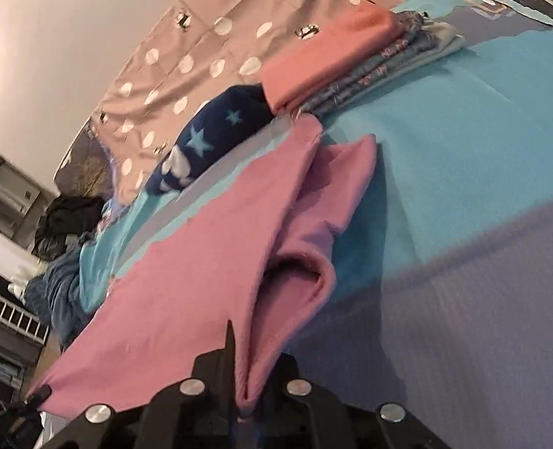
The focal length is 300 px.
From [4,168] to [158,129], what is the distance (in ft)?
11.61

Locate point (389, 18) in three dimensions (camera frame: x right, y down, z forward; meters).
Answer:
(0.126, -0.219, 0.251)

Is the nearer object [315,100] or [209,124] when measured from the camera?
[315,100]

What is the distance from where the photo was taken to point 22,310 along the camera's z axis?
298.6cm

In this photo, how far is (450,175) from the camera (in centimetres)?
18.0

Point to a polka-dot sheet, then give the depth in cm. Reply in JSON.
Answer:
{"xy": [242, 21], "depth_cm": 85.4}

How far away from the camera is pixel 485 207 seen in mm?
151

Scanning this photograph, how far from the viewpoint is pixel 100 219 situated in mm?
1150

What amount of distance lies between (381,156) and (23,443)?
51.0 cm

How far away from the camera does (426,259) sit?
0.522ft

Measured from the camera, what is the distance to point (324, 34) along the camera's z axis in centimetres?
33.3

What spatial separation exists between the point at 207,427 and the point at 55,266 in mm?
1197

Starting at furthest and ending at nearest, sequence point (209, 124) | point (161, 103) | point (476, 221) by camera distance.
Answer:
1. point (161, 103)
2. point (209, 124)
3. point (476, 221)

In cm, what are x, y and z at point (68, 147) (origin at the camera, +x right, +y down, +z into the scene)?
(-116.0, -47.1, 138.4)

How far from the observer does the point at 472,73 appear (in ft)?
0.76

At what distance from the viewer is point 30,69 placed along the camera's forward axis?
1.05 meters

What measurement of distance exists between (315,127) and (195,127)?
0.924 ft

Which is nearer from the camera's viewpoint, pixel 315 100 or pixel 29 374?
pixel 315 100
